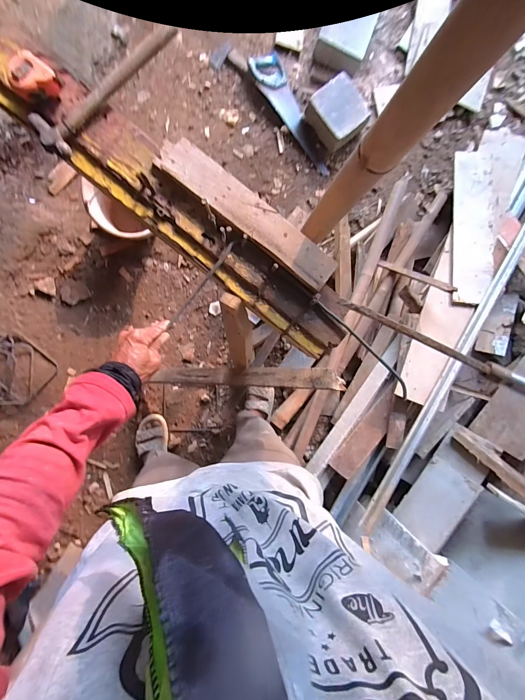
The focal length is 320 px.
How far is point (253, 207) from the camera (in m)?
0.50
